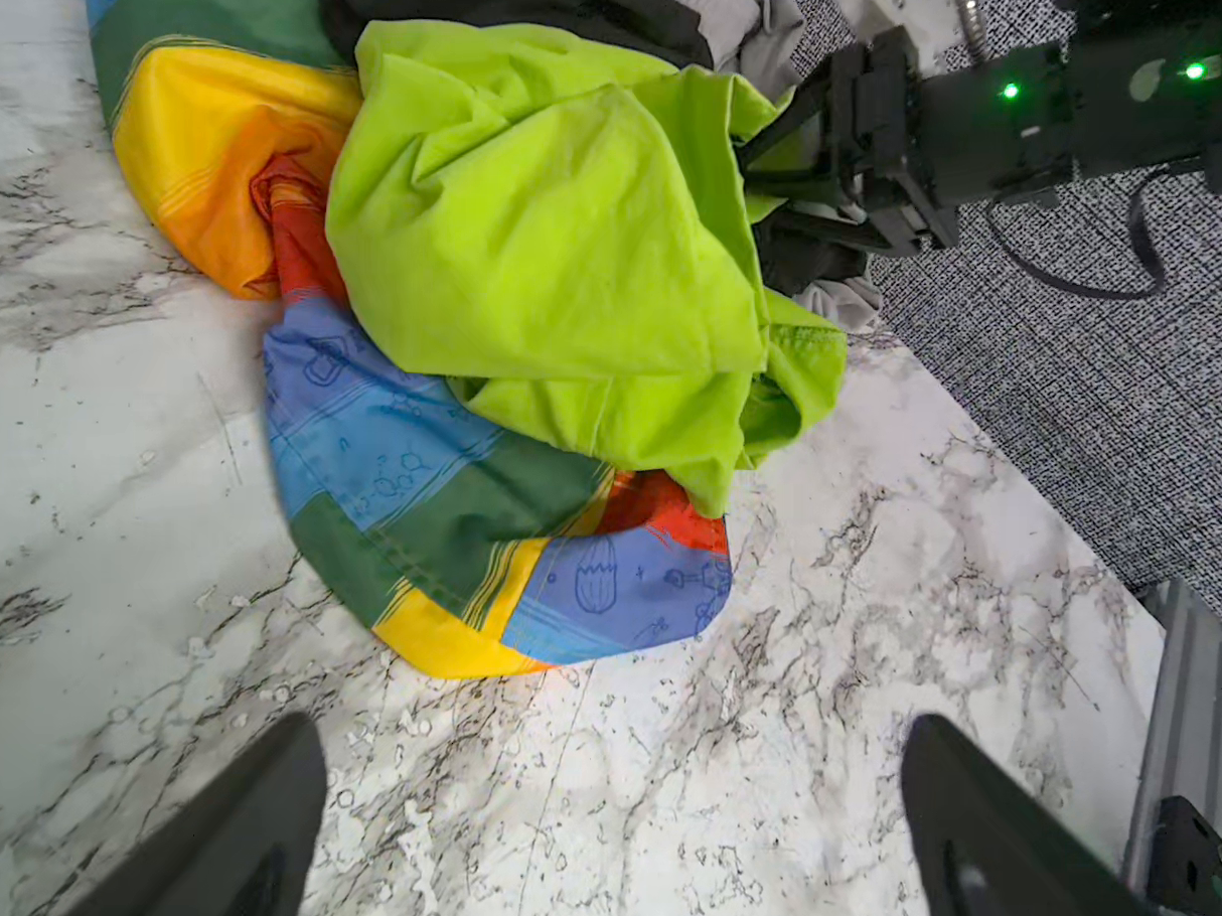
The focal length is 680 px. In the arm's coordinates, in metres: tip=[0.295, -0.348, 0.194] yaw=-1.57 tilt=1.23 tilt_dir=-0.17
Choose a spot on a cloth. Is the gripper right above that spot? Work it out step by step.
Cloth: pixel (537, 247)
Where the gripper would land: (365, 904)
Error right in the picture ≈ 0.000 m
Error up in the picture ≈ 0.169 m
Picture right, in the arm's axes = (cos(yaw), sin(yaw)) = (cos(-1.57), sin(-1.57)) = (0.001, -1.000)
Picture up, in the arm's axes = (-sin(yaw), cos(yaw)) = (1.000, 0.001)
Move = error right × picture right + error up × picture up = 0.000 × (0.001, -1.000) + 0.169 × (1.000, 0.001) = (0.169, 0.000) m
Goal = tip + move = (0.295, -0.348) + (0.169, 0.000) = (0.464, -0.348) m
Distance to move = √(0.169² + 0.000²) = 0.169 m
Lined up (within 0.02 m)? 0.169 ≥ 0.02, so no
